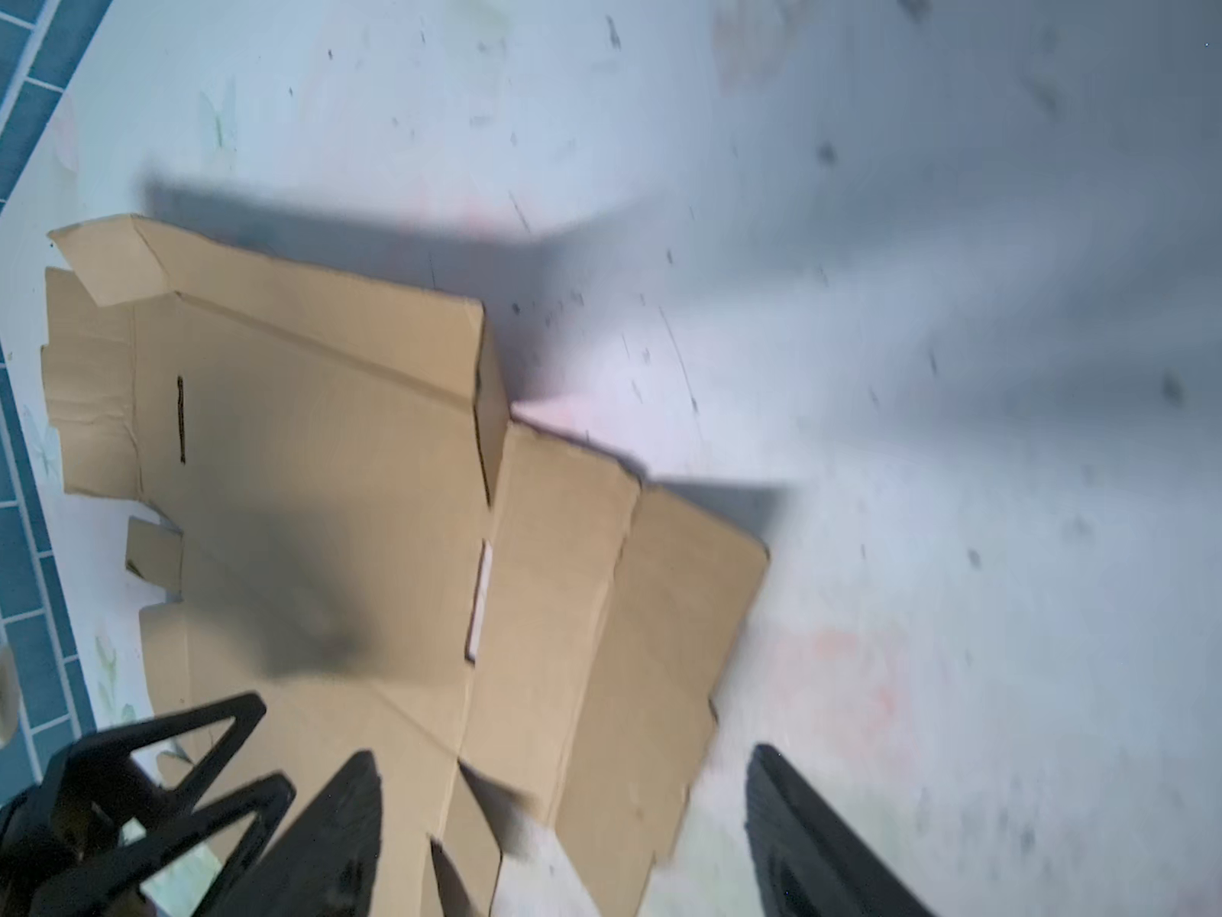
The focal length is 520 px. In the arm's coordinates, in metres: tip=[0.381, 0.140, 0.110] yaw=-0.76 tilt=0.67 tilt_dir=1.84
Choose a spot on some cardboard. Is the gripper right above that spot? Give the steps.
Cardboard: at (285, 399)
Spot straight below the gripper: (711, 604)
Offset right in the picture ≈ -0.241 m
Offset up in the picture ≈ 0.065 m
Picture right, in the arm's axes = (cos(yaw), sin(yaw)) = (cos(-0.76), sin(-0.76)) = (0.725, -0.689)
Picture up, in the arm's axes = (-sin(yaw), cos(yaw)) = (0.689, 0.725)
Move = offset right × picture right + offset up × picture up = -0.241 × (0.725, -0.689) + 0.065 × (0.689, 0.725) = (-0.130, 0.213) m
Goal = tip + move = (0.381, 0.140) + (-0.130, 0.213) = (0.251, 0.353) m
Distance to move = √((-0.130)² + 0.213²) = 0.250 m
Lined up (within 0.02 m)? 0.250 ≥ 0.02, so no
